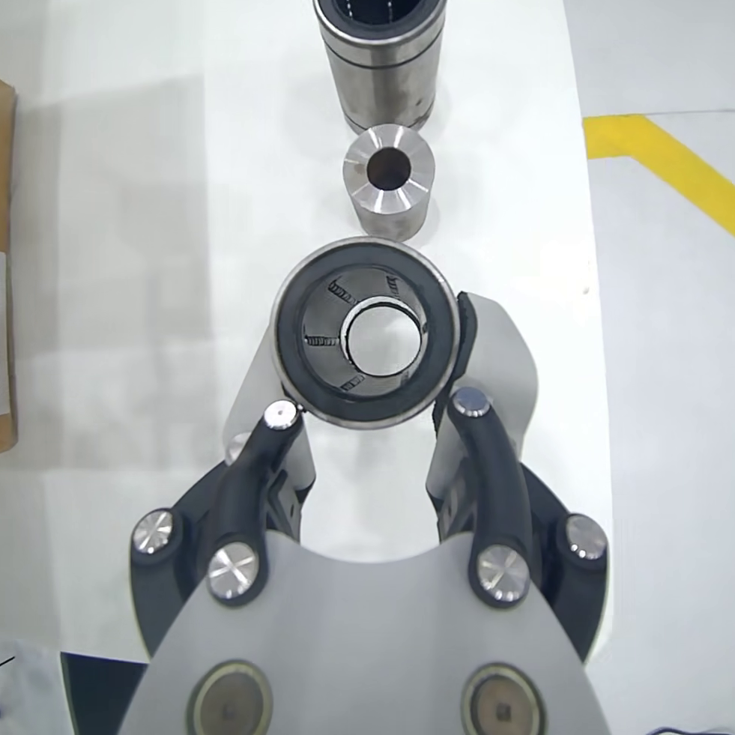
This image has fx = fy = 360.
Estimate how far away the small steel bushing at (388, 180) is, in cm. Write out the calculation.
True size ≈ 3.7 cm
Opposite edges: (343, 172), (431, 189)
Size in pixels = sqrt((431 - 343)^2 + (189 - 172)^2) = 90 px
Distance from the camera = focal length * true size / size in pixels = 360 * 3.7 / 90 = 14.8 cm
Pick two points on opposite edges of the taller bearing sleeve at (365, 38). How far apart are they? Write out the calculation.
True size ≈ 4.6 cm
Opposite edges: (322, 38), (440, 38)
Size in pixels = 440 - 322 = 118 px
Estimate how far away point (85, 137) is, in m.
0.21
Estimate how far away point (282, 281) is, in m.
0.20
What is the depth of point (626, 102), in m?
0.76
